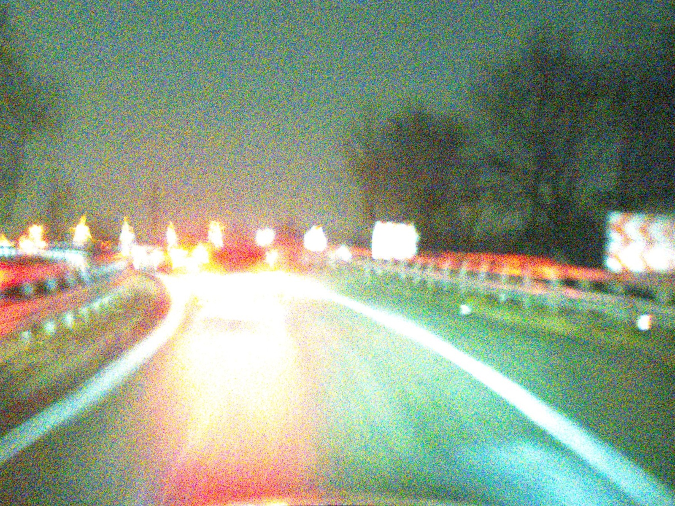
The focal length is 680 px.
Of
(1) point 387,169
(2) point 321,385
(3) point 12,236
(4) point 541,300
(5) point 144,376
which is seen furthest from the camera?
(3) point 12,236

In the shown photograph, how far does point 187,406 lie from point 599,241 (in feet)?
29.1

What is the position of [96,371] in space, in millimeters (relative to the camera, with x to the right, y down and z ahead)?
(-3033, 1422, 8559)

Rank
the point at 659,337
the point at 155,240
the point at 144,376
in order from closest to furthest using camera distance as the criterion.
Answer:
the point at 144,376
the point at 659,337
the point at 155,240

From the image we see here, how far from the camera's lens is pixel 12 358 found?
8.94 meters

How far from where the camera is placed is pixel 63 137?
95.2 feet

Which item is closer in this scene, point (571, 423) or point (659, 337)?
point (571, 423)

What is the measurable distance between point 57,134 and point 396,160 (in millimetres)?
14433

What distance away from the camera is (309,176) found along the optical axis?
34.8m

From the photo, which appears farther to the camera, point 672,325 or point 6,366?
point 672,325

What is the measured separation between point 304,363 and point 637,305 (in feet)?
17.6

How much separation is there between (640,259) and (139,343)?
8543mm

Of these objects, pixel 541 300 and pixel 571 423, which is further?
pixel 541 300

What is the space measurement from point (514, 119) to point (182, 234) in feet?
105

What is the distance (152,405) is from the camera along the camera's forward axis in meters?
6.71

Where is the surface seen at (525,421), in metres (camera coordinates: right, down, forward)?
(1.70, 1.46, 6.21)

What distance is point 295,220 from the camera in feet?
116

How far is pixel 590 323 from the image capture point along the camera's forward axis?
12.4 m

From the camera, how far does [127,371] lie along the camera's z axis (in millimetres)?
8670

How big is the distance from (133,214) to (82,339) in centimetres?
5237

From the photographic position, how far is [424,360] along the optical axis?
930 centimetres

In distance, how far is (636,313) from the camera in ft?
35.1

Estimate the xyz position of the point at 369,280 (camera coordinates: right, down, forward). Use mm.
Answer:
(1339, 1080, 28088)
